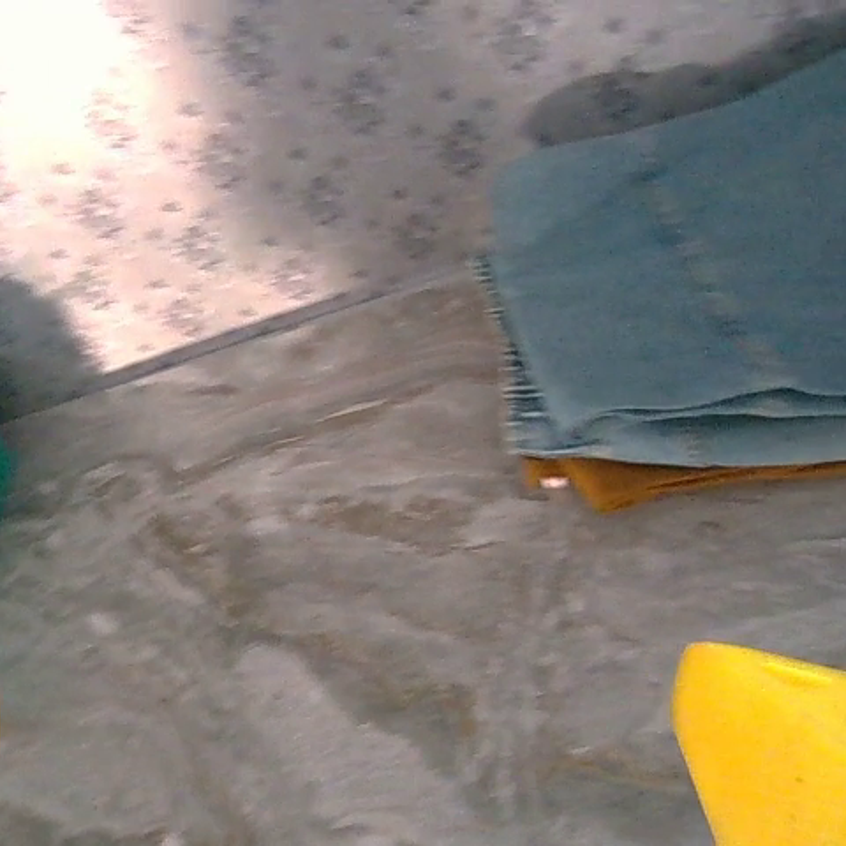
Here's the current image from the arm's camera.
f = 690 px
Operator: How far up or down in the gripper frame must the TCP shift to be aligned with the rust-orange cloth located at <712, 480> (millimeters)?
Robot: down: 121 mm
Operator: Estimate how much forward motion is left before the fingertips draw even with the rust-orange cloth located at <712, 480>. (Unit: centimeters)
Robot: about 26.4 cm
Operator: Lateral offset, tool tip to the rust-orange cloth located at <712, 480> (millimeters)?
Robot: right: 217 mm
